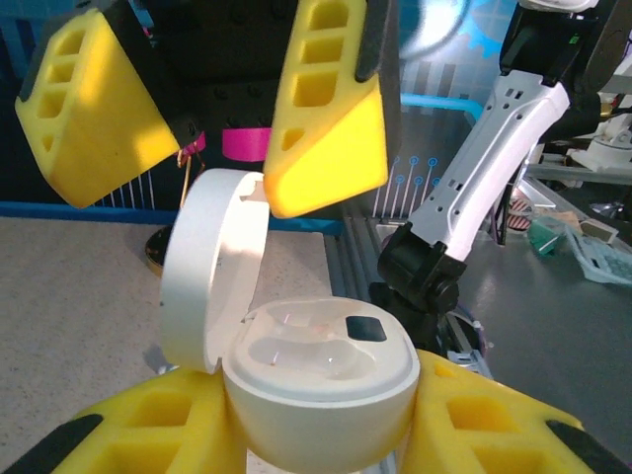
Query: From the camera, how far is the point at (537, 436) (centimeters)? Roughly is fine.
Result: 6
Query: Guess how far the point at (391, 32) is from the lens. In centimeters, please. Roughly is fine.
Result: 10
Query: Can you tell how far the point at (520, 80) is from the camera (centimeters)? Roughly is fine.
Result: 37
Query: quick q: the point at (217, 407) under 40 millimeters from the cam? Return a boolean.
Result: False
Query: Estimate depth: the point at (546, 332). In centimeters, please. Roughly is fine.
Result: 54
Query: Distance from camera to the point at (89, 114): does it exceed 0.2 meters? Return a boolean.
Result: False
